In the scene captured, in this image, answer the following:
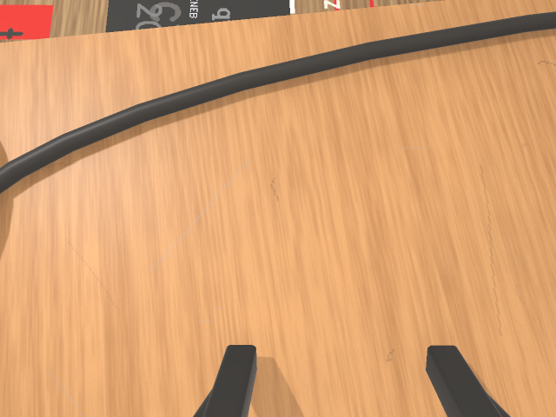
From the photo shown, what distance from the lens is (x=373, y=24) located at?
15.1 centimetres

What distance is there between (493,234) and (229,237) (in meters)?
0.088

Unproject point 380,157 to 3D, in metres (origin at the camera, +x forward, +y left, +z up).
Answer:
(0.137, -0.036, 0.018)

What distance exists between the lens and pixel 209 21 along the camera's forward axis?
0.152m

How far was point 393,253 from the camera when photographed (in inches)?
5.04

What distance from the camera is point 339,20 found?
152 mm

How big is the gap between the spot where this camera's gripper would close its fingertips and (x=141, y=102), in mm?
108

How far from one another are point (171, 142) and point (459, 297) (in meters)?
0.109

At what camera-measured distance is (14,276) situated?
0.127m

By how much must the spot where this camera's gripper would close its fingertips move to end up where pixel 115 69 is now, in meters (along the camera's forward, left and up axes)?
(0.034, 0.076, 0.093)

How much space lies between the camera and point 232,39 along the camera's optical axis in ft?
0.490

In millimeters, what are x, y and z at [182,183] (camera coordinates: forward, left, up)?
(135, 32, 8)

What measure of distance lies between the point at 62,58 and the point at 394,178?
0.412 feet

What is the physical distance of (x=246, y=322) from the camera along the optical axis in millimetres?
123

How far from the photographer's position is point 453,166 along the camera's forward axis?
5.35 inches

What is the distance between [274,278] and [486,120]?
9.5 centimetres

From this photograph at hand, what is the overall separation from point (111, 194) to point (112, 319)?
40 millimetres

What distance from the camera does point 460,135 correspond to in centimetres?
13.9

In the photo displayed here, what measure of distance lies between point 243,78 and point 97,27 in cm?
6.0

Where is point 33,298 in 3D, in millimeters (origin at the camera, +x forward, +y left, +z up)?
(125, 74, -27)
